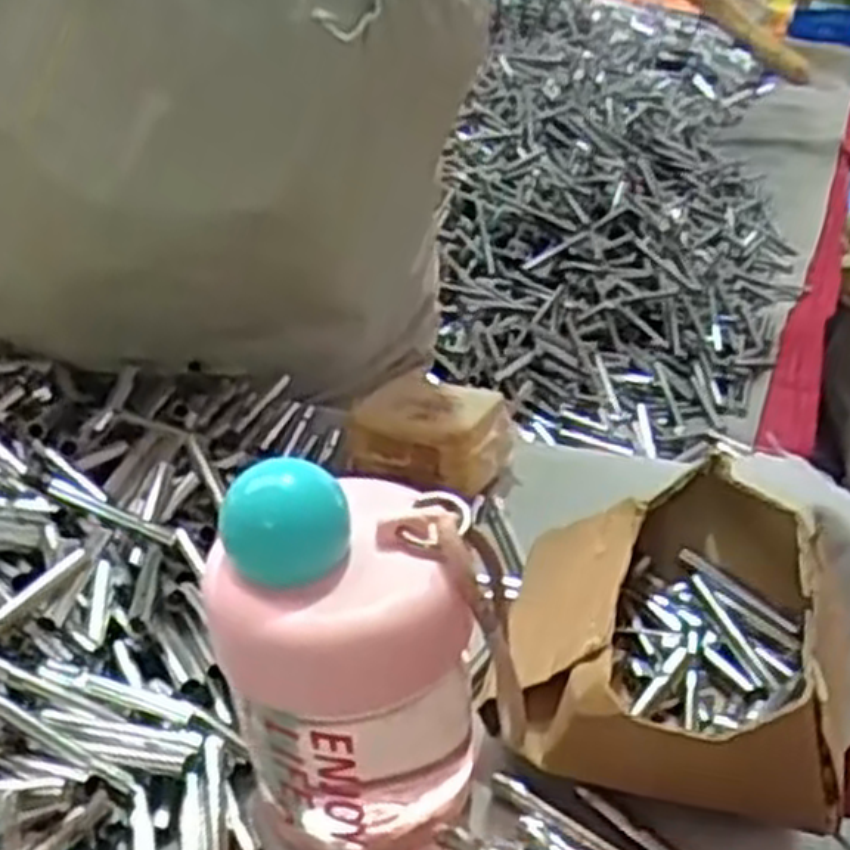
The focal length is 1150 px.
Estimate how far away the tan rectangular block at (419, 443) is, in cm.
62.7
